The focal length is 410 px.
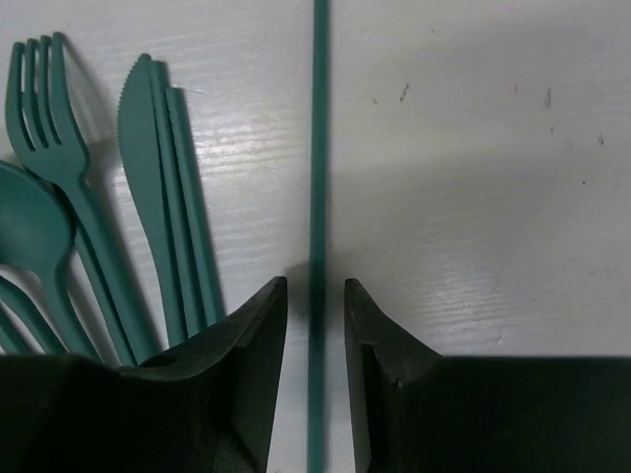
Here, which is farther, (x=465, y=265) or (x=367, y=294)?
(x=465, y=265)

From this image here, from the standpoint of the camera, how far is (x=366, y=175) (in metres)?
0.141

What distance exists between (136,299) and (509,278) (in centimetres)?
13.9

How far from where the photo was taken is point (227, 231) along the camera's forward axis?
150 mm

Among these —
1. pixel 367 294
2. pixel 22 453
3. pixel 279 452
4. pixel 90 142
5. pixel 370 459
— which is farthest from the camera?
pixel 279 452

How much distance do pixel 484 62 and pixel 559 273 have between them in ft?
0.258

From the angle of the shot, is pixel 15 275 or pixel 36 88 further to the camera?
pixel 15 275

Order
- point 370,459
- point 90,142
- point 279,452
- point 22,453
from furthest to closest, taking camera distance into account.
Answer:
point 279,452
point 90,142
point 370,459
point 22,453

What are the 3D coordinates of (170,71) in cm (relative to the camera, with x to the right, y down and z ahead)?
(-4.8, -5.5, 13.7)

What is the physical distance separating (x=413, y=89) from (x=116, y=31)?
0.099 m

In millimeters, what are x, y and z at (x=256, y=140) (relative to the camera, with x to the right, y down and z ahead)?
(-20, -33, 141)

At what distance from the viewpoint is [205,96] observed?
0.454 feet

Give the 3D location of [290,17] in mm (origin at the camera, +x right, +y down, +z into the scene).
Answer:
(-8, -70, 130)

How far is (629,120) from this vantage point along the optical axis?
5.09 inches

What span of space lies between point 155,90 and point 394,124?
0.080 m

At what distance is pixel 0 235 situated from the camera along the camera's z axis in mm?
150

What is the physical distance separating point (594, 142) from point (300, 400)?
0.143m

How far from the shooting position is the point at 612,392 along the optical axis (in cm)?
3.1

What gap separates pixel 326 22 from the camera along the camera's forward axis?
0.425ft

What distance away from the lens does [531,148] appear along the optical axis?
134 mm

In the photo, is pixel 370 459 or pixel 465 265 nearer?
pixel 370 459

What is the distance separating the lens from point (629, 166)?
0.133 metres

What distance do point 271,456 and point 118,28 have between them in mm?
172
